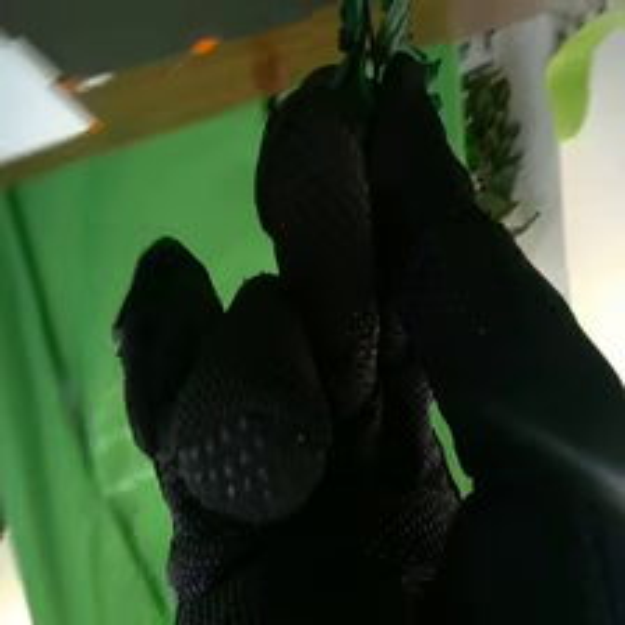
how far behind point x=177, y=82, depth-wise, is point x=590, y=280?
1.98 meters
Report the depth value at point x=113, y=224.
1.16 meters
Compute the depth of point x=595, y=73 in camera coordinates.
2.14 meters
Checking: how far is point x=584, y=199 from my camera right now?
2.23 meters
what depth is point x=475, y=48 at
2.35 meters
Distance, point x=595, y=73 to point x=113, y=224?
2.93 meters
